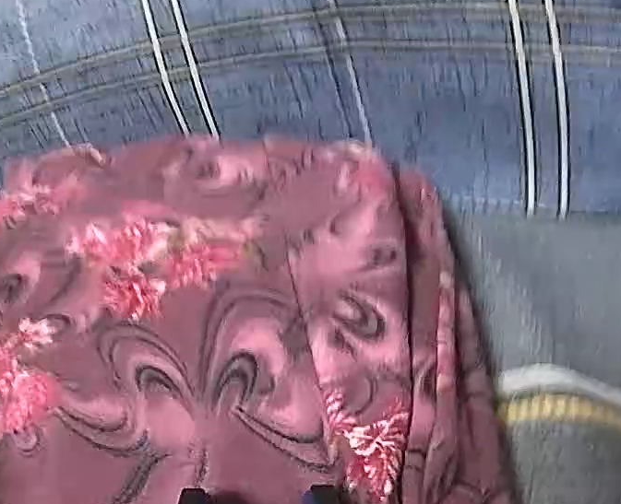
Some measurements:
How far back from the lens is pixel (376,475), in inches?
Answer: About 5.3 inches
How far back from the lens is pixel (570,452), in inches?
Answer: About 6.3 inches
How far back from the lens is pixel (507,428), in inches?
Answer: About 6.8 inches
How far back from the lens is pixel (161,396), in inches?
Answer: About 6.3 inches
